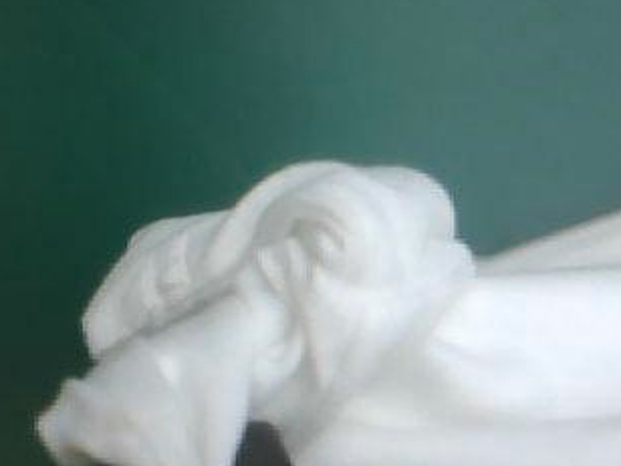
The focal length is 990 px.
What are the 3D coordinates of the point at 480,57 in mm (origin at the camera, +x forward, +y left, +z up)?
(219, -36, 37)

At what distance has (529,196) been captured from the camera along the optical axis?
21.6cm

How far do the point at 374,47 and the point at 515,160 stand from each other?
3.9cm

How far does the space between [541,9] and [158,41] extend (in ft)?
0.271

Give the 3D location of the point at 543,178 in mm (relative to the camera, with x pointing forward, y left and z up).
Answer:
(216, -48, 11)

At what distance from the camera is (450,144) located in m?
0.218

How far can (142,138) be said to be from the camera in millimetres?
221

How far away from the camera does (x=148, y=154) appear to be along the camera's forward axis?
0.725 ft

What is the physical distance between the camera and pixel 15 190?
0.222 m

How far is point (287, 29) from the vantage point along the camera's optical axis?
8.73 inches

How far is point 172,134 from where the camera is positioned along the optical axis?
0.725ft

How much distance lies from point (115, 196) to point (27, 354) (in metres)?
0.041

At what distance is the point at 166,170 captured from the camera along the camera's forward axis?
0.220 meters

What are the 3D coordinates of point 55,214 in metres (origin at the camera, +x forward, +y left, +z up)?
(0.220, 0.057, 0.004)

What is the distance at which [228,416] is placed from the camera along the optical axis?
10.3 centimetres
